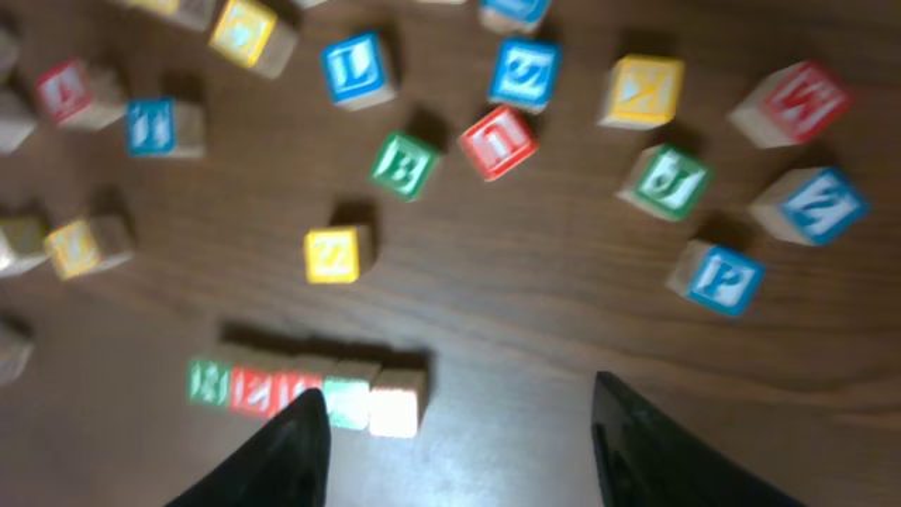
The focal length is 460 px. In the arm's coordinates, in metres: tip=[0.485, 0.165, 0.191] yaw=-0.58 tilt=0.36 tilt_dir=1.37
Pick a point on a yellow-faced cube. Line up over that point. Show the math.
Yellow-faced cube: pixel (645, 79)
Where the gripper would land: (491, 276)
Gap right in the image ≈ 0.080 m
Gap up in the image ≈ 0.108 m
Image right, in the arm's axes = (cos(yaw), sin(yaw)) = (cos(-0.58), sin(-0.58)) = (0.836, -0.548)
Image up, in the arm's axes = (-sin(yaw), cos(yaw)) = (0.548, 0.836)
Move = gap right × image right + gap up × image up = 0.080 × (0.836, -0.548) + 0.108 × (0.548, 0.836) = (0.126, 0.046) m
New position = tip + move = (0.485, 0.165) + (0.126, 0.046) = (0.611, 0.211) m
Distance to move = √(0.126² + 0.046²) = 0.134 m
Lined up before the move (within 0.02 m)? 0.134 ≥ 0.02, so no
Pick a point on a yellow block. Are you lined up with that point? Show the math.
Yellow block: pixel (332, 244)
Where the gripper would land: (491, 276)
Gap right in the image ≈ -0.091 m
Gap up in the image ≈ 0.022 m
Image right, in the arm's axes = (cos(yaw), sin(yaw)) = (cos(-0.58), sin(-0.58)) = (0.836, -0.548)
Image up, in the arm's axes = (-sin(yaw), cos(yaw)) = (0.548, 0.836)
Move = gap right × image right + gap up × image up = -0.091 × (0.836, -0.548) + 0.022 × (0.548, 0.836) = (-0.064, 0.068) m
New position = tip + move = (0.485, 0.165) + (-0.064, 0.068) = (0.421, 0.233) m
Distance to move = √((-0.064)² + 0.068²) = 0.093 m
Lined up (within 0.02 m)? 0.093 ≥ 0.02, so no
